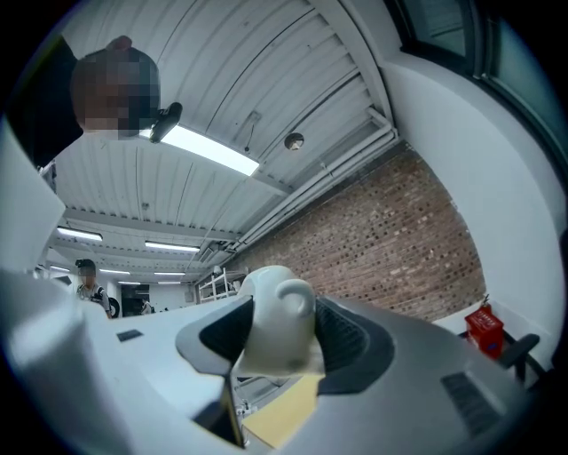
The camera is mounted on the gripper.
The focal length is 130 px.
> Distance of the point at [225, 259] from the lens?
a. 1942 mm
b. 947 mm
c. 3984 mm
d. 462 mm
c
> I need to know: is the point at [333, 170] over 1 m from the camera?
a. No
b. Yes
b
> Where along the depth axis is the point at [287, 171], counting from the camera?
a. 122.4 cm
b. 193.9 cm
b
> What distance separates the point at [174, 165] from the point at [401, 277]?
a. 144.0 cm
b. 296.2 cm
b
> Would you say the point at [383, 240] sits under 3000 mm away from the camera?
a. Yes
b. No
a
